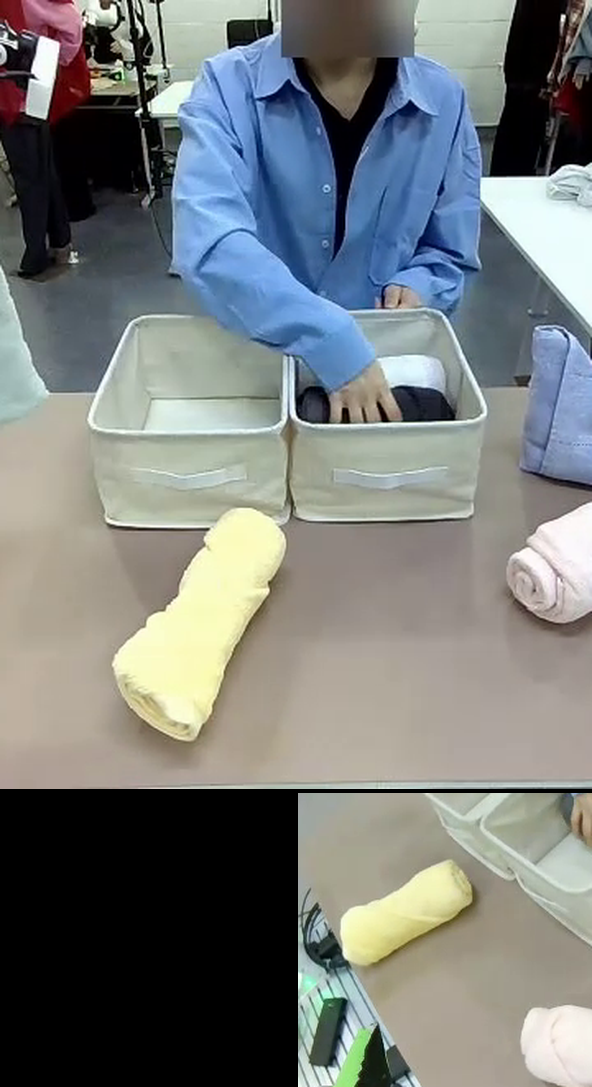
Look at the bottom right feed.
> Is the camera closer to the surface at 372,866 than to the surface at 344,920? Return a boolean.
False
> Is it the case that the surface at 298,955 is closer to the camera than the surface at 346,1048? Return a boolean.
False
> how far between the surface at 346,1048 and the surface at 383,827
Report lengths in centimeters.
47.0 centimeters.
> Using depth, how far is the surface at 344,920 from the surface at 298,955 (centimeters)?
38.9 centimeters.
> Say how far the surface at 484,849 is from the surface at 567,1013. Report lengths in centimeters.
32.3 centimeters.
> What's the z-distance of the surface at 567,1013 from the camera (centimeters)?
49.2 centimeters.
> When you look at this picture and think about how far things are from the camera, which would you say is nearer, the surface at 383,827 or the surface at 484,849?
The surface at 484,849.
